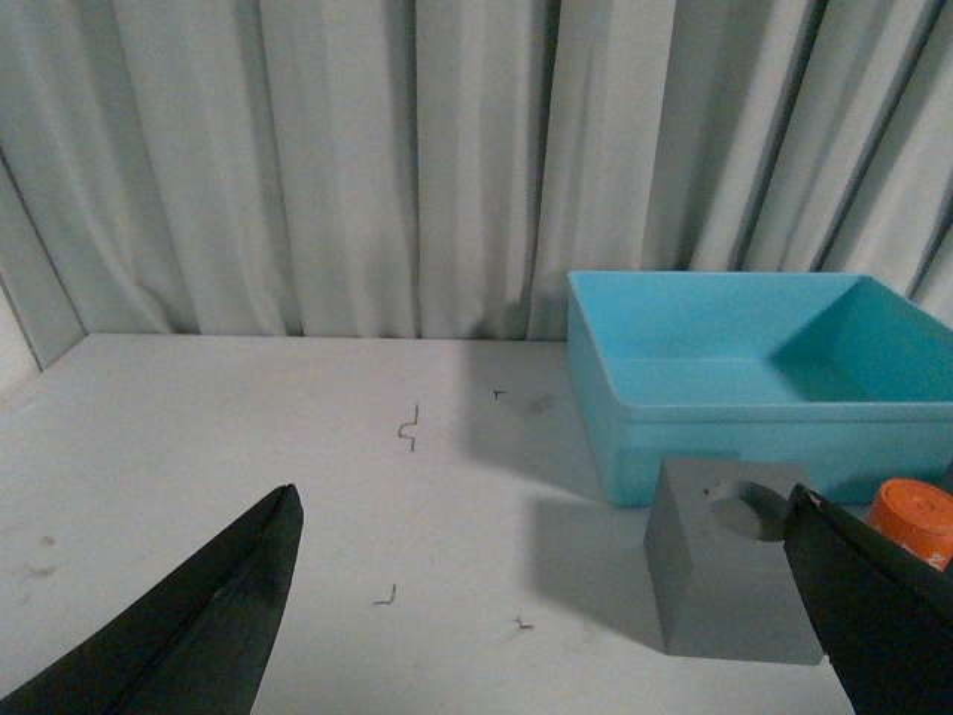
For the fingertips to be even with the orange cylinder at pixel (912, 513), the arm must advance 7.1 in.
Lining up the fingers on the orange cylinder at pixel (912, 513) means moving them 9.8 in right and 7.1 in down.
